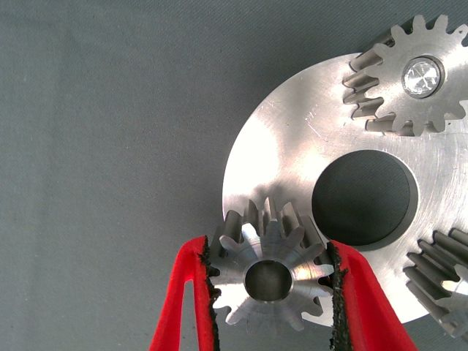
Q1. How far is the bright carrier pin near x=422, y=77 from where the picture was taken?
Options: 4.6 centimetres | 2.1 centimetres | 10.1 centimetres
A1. 10.1 centimetres

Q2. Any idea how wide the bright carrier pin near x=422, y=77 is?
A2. 1.5 centimetres

